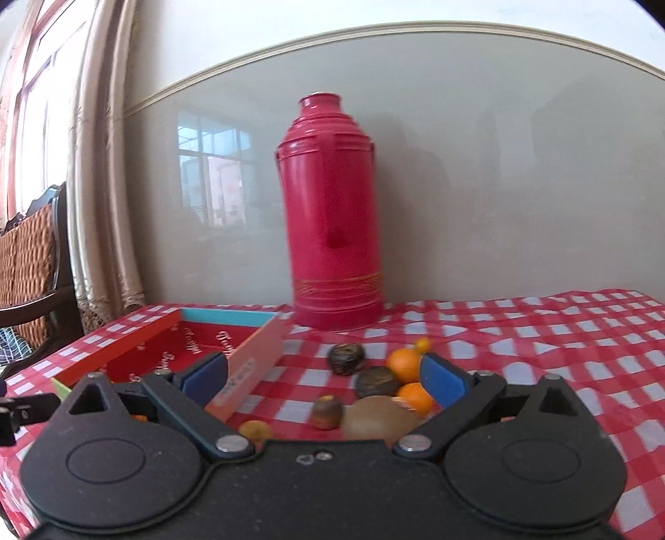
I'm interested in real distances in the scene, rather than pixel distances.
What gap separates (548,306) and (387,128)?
425 mm

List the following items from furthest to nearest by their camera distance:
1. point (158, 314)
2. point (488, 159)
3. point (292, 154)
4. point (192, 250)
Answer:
point (192, 250) → point (158, 314) → point (488, 159) → point (292, 154)

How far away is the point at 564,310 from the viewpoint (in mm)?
392

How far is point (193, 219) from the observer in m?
0.663

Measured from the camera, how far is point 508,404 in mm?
75

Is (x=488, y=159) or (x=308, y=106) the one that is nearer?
(x=308, y=106)

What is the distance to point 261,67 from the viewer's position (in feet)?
1.768

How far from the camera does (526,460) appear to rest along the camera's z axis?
44mm

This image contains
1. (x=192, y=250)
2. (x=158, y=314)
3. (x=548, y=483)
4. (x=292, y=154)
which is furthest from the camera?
(x=192, y=250)

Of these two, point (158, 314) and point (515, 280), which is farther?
point (158, 314)

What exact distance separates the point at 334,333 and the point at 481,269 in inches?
12.04

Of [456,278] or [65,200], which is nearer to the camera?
[456,278]

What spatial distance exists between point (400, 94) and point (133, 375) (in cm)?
62.5

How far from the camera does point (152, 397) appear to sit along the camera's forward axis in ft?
0.235

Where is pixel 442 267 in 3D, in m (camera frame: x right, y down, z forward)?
(0.216, -0.027, 0.541)

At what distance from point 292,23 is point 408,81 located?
0.984 feet

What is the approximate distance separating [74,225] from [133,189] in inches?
7.65

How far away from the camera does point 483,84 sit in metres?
0.435

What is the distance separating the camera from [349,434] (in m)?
0.203

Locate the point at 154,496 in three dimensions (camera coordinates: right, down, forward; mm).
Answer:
(-29, 36, 37)

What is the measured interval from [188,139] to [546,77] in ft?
2.609

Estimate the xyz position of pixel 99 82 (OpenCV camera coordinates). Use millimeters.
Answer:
(-606, -540, 530)

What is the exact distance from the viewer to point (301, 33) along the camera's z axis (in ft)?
1.648
